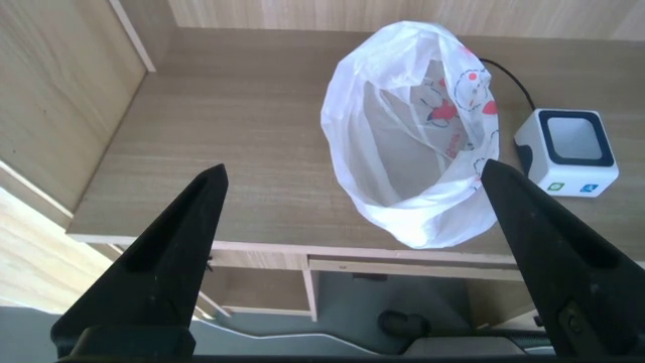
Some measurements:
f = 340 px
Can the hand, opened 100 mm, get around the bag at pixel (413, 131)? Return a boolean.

false

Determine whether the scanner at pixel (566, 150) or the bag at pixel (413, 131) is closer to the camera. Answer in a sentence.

That would be the scanner.

